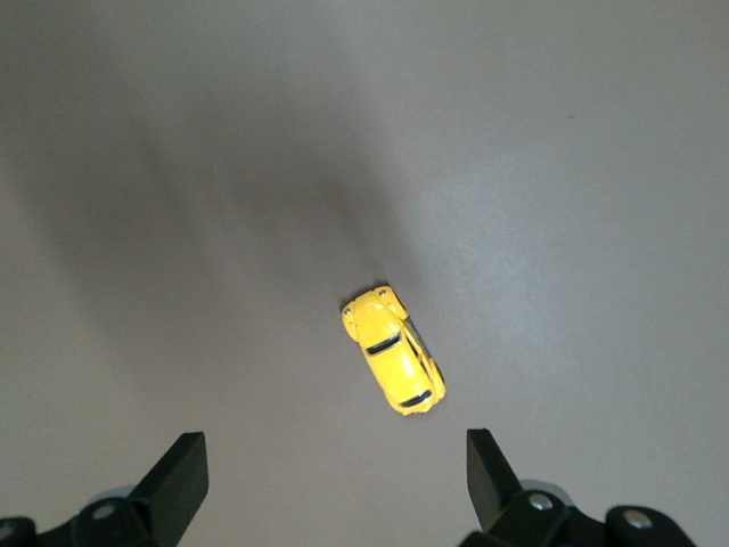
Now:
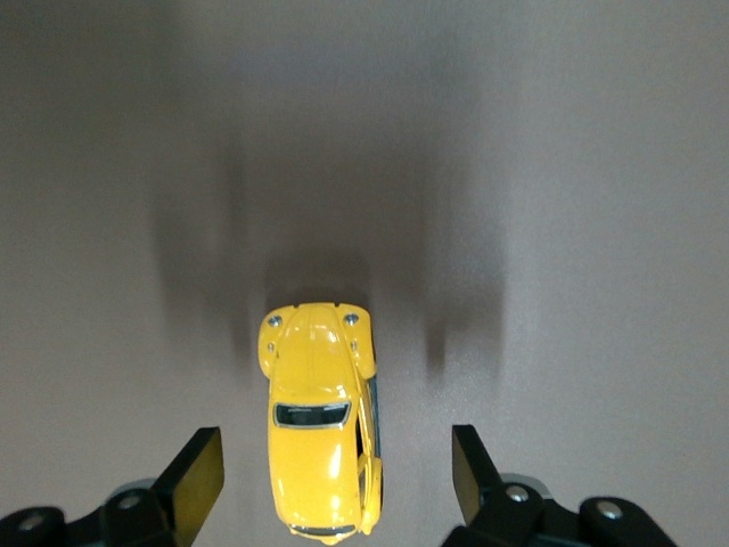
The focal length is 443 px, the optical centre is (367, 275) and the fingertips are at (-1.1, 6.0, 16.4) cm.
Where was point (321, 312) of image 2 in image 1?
[367, 297]
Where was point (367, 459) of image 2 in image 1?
[422, 356]
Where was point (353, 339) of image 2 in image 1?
[387, 301]
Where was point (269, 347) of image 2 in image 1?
[350, 324]
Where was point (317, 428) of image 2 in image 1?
[389, 348]
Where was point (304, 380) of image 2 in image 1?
[373, 330]
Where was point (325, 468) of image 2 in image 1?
[402, 365]
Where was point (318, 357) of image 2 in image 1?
[375, 318]
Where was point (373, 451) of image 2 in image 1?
[424, 352]
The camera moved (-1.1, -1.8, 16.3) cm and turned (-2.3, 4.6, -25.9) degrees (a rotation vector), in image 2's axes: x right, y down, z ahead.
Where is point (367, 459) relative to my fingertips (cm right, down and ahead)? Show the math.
Match in image 1: (422, 356)
Lens distortion: small
Corrected for the turn = (422, 356) rotated by (2.3, -4.6, 25.9) degrees = (351, 346)
Shift in y = 346 - 459 = -113 px
Pixels from centre = 346 - 275 = 71 px
Depth = (focal length * move down - pixels from centre * move ahead) / shift = (443 * (-1.8) - 71 * 16.3) / (-113) = (-797.4 - 1157.3) / (-113) = -1954.7 / (-113) = 17.3 cm
Right of the camera = (x - centre x) * depth / focal length = (367 - 367) * 17.3 / 443 = 0.0 cm
Down from the camera = (y - centre y) * depth / focal length = (459 - 275) * 17.3 / 443 = 7.2 cm
From the fingertips = (right, down, depth) - fingertips = (0.0, 7.2, 17.3) - (-1.1, 6.0, 16.4) = (1.1, 1.2, 0.9) cm
If I closed now, would that point be between the fingertips? maybe
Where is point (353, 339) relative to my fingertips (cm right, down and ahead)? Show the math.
Match in image 1: (387, 301)
Lens distortion: small
Corrected for the turn = (387, 301) rotated by (2.3, -4.6, 25.9) degrees = (343, 282)
Shift in y = 282 - 339 = -57 px
Pixels from centre = 282 - 275 = 7 px
Depth = (focal length * move down - pixels from centre * move ahead) / shift = (443 * (-1.8) - 7 * 16.3) / (-57) = (-797.4 - 114.1) / (-57) = -911.5 / (-57) = 16.0 cm
Right of the camera = (x - centre x) * depth / focal length = (353 - 367) * 16.0 / 443 = -0.5 cm
Down from the camera = (y - centre y) * depth / focal length = (339 - 275) * 16.0 / 443 = 2.3 cm
From the fingertips = (right, down, depth) - fingertips = (-0.5, 2.3, 16.0) - (-1.1, 6.0, 16.4) = (0.6, -3.7, -0.4) cm
If I closed now, would that point be between the fingertips? no
